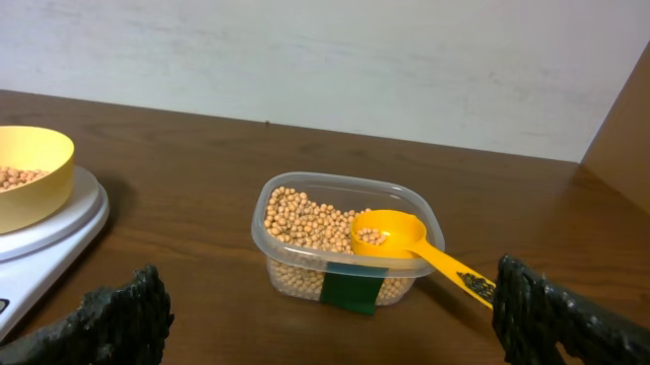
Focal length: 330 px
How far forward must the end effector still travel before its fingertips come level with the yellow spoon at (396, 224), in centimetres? Roughly 19.2 centimetres
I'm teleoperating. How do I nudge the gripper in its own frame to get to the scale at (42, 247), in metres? Left 0.228 metres, down 0.089 metres, forward 0.145 metres
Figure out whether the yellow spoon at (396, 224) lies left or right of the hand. Right
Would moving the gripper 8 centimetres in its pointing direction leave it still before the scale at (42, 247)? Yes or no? Yes
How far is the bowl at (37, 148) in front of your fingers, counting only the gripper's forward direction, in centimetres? Roughly 21.7 centimetres
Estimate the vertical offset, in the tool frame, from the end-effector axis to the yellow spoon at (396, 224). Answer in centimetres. Down 9.4 centimetres
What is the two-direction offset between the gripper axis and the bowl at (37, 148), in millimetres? Left 269 millimetres, down 28 millimetres
